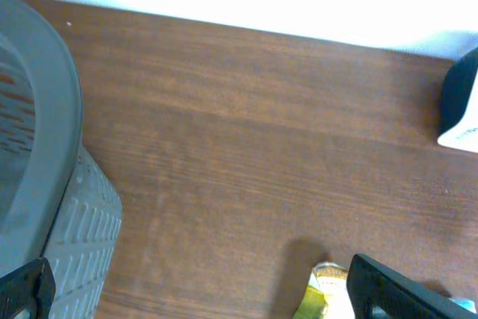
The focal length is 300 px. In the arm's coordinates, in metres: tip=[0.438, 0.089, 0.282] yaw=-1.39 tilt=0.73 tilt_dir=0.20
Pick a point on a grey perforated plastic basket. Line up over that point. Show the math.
Grey perforated plastic basket: pixel (31, 213)
Spot straight below the gripper: (205, 258)
Offset right in the image ≈ -0.068 m
Offset up in the image ≈ 0.021 m
Image right, in the arm's axes = (cos(yaw), sin(yaw)) = (cos(-1.39), sin(-1.39)) = (0.180, -0.984)
Image up, in the arm's axes = (-sin(yaw), cos(yaw)) = (0.984, 0.180)
Move = offset right × image right + offset up × image up = -0.068 × (0.180, -0.984) + 0.021 × (0.984, 0.180) = (0.008, 0.071) m
Target = tip + move = (0.438, 0.089) + (0.008, 0.071) = (0.446, 0.160) m
Length of the move = √(0.008² + 0.071²) = 0.071 m
Already lined up (within 0.02 m)? 0.071 ≥ 0.02, so no
